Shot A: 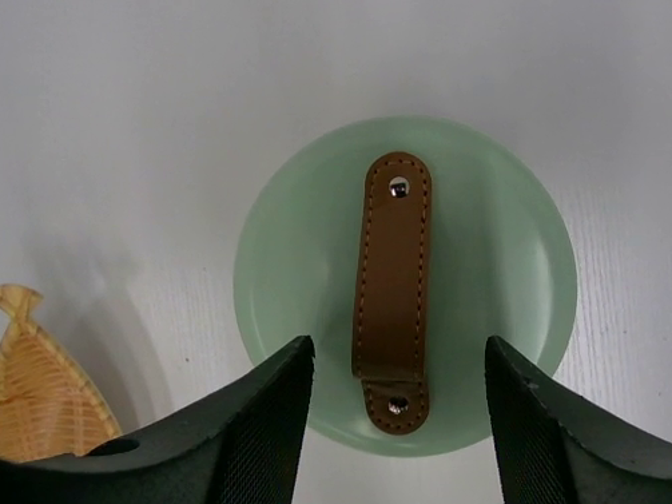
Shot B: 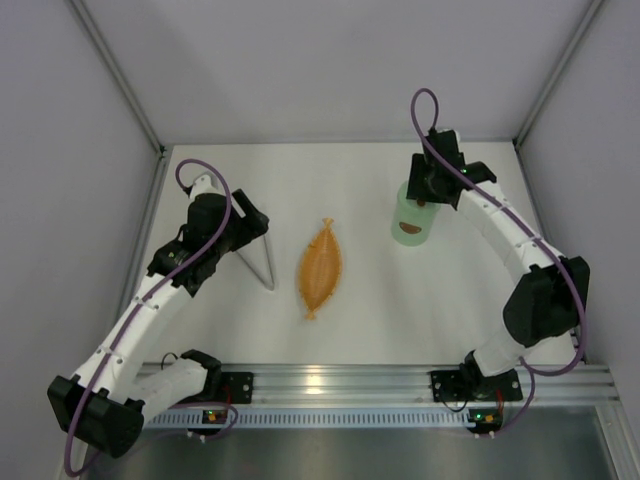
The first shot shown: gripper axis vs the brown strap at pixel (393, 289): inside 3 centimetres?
yep
